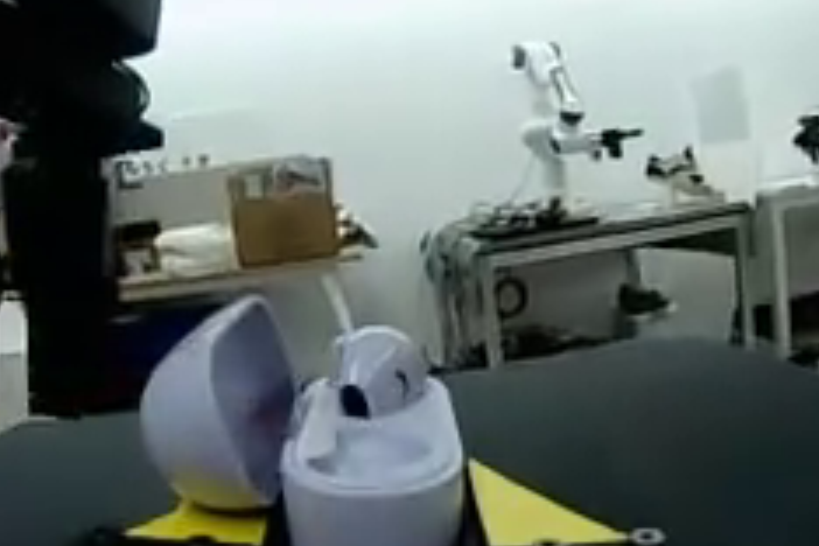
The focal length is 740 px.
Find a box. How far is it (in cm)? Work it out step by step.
Position in the image: (278, 201)
Endpoints: (234, 217), (335, 204)
Apparent span = sqrt((335 - 234)^2 + (217 - 204)^2) = 102 px
Actual span ≈ 34.0 cm
Depth = focal length * actual span / apparent span = 740 * 34.0 / 102 = 246.7 cm
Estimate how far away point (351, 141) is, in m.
3.099
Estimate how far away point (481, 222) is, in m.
2.394
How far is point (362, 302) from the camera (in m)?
3.069
